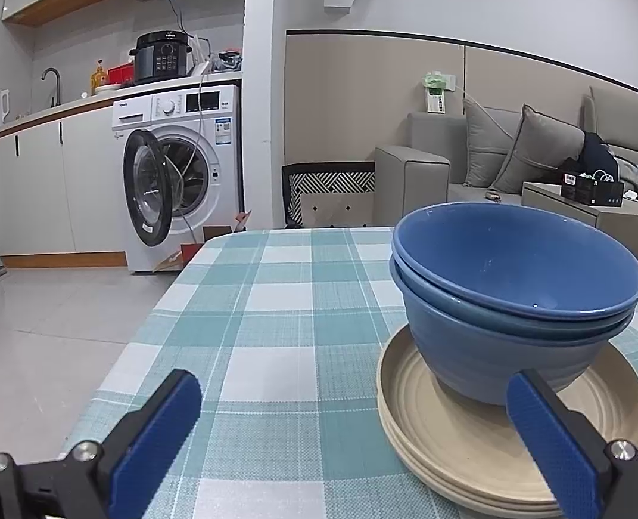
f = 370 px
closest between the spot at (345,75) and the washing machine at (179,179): The washing machine at (179,179)
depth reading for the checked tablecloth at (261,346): 0.34 meters
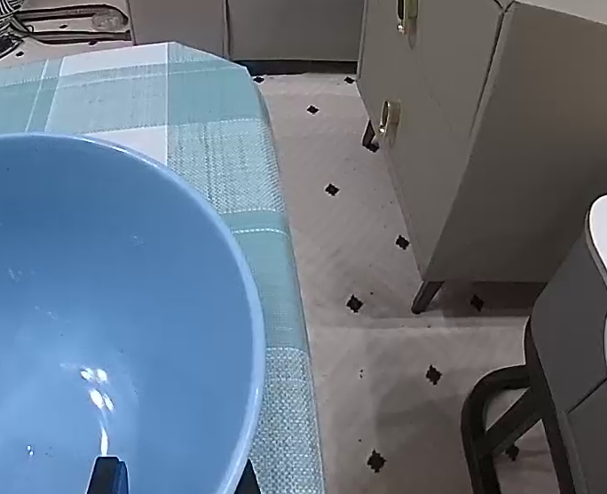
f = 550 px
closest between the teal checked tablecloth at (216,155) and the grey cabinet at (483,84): The teal checked tablecloth
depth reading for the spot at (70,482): 0.16 meters
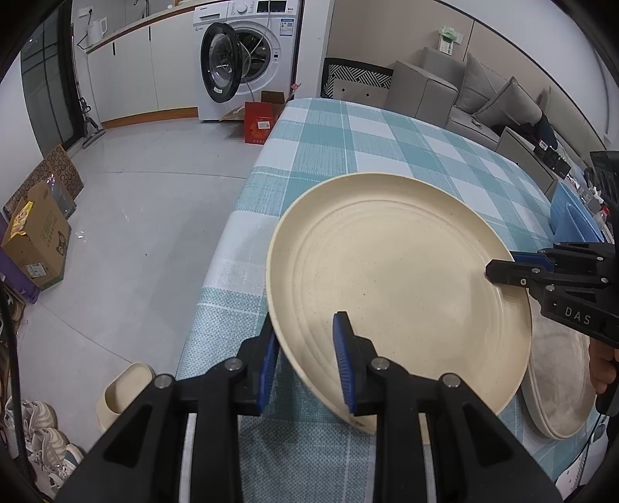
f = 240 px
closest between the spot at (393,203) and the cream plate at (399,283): The cream plate at (399,283)
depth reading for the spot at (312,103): 0.40 meters
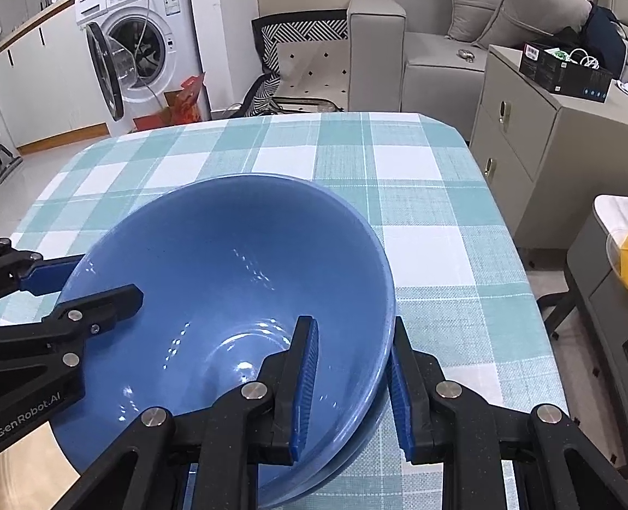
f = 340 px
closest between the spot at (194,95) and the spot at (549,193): The spot at (549,193)
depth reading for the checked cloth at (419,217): 0.32 meters
